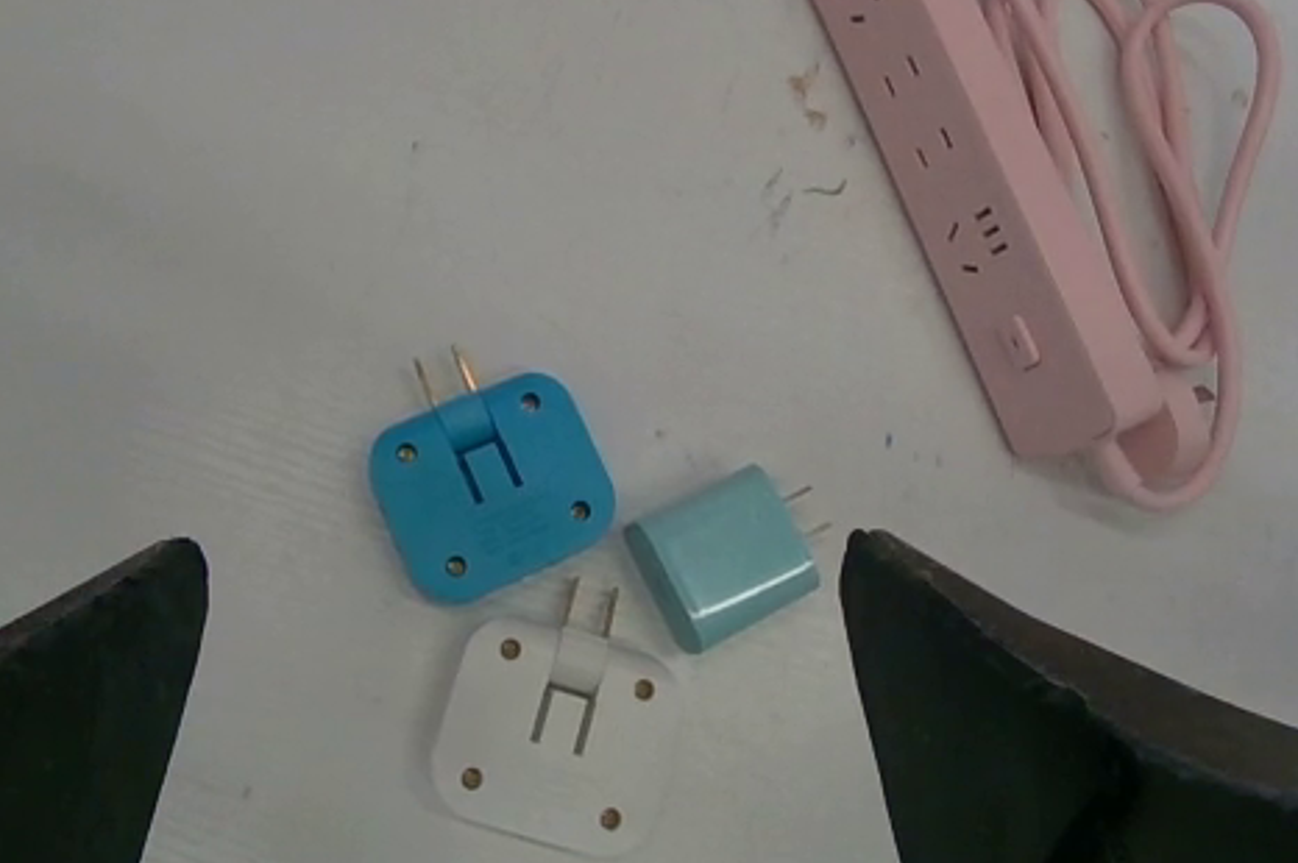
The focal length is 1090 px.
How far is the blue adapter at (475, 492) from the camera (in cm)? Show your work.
Actual size ≈ 6.4 cm
Edge pixels: (391, 531), (591, 440)
Apparent size = √((591 − 391)² + (531 − 440)²) = 220 px
Distance from the camera = focal length × actual size / apparent size = 1090 × 6.4 / 220 = 31.7 cm
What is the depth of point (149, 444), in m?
0.32
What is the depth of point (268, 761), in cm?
29.9
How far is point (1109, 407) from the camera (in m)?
0.33
